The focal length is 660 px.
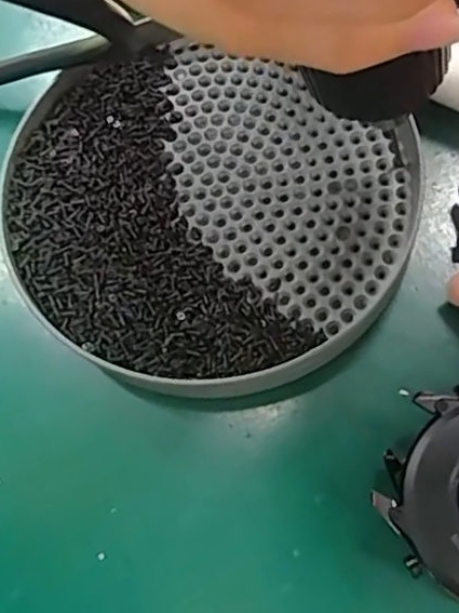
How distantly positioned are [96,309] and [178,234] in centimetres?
3.1

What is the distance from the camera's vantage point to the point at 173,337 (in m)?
0.17

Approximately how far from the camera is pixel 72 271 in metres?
0.18

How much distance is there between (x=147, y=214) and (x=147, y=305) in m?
0.03

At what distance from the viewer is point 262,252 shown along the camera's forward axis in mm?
181

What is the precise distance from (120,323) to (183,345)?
0.66 inches

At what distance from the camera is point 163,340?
0.17 m

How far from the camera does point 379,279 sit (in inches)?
6.84

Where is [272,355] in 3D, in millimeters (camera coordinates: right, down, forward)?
(11, 12, 166)

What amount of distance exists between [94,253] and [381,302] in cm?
7.7

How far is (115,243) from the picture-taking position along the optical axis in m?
0.18

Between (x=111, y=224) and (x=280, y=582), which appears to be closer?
(x=111, y=224)

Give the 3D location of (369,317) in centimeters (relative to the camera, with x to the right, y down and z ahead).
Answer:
(3.7, 0.2, 16.9)

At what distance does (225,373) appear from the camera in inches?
6.43

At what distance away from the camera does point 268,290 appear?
0.18 m

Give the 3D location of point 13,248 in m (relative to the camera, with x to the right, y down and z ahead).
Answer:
(-0.056, -0.016, 0.183)

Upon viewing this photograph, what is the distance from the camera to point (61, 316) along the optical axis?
174 millimetres

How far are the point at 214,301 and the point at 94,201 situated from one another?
45 millimetres
